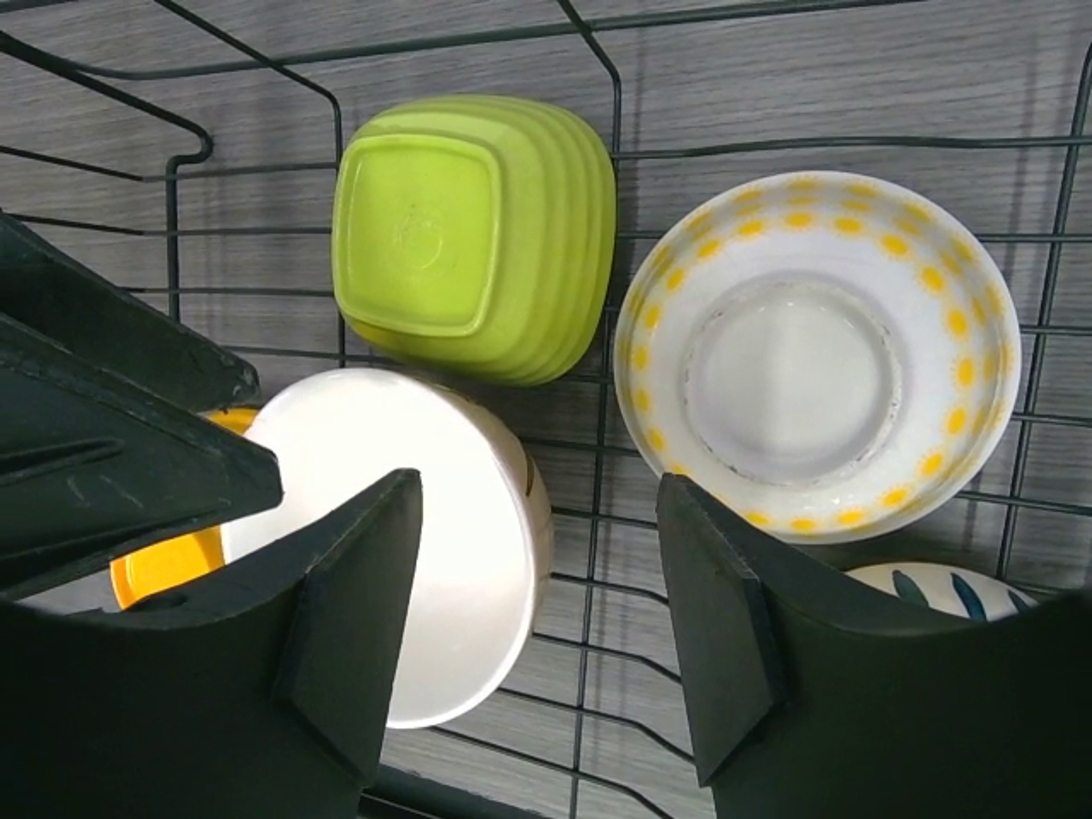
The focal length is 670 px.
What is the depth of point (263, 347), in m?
0.328
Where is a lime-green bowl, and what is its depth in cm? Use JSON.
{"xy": [475, 200], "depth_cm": 19.9}
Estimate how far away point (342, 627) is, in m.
0.093
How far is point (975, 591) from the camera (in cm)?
18.6
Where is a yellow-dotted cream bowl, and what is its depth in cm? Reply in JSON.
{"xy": [816, 342], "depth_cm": 16.4}
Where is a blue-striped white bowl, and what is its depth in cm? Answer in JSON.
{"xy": [961, 592], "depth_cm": 18.5}
